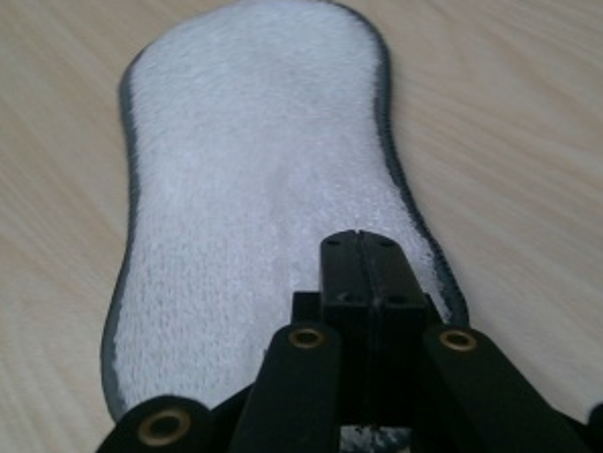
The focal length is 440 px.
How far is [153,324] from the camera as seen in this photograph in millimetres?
113

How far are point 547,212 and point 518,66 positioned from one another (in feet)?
0.20

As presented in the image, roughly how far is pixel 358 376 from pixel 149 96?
13.8 cm

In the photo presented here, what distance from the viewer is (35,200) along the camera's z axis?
166mm

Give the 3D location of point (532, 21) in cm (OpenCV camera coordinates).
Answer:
(9.0, -8.0, 16.9)

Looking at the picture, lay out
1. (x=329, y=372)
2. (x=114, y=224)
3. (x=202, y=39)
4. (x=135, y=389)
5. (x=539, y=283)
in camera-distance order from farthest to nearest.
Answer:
(x=202, y=39) > (x=114, y=224) > (x=539, y=283) > (x=135, y=389) > (x=329, y=372)

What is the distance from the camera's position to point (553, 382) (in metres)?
0.11

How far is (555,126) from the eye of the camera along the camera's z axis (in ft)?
0.48

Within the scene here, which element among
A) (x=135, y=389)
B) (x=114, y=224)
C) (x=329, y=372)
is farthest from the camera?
(x=114, y=224)

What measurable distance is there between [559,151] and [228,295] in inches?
4.55

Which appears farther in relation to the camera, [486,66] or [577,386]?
[486,66]

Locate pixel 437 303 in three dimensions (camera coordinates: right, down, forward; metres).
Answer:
(0.031, 0.018, 0.101)

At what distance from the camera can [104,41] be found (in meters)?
0.20

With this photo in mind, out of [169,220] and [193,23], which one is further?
[193,23]

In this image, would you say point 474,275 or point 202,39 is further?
point 202,39

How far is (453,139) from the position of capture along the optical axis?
151 mm

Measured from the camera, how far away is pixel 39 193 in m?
0.17

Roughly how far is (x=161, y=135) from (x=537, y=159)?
12.9 cm

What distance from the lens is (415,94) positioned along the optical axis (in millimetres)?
162

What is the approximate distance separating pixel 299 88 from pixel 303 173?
42 millimetres

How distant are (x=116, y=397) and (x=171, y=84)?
11.6 centimetres

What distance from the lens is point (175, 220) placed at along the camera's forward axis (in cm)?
13.5

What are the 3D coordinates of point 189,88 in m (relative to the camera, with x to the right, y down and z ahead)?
(-0.042, -0.052, 0.168)
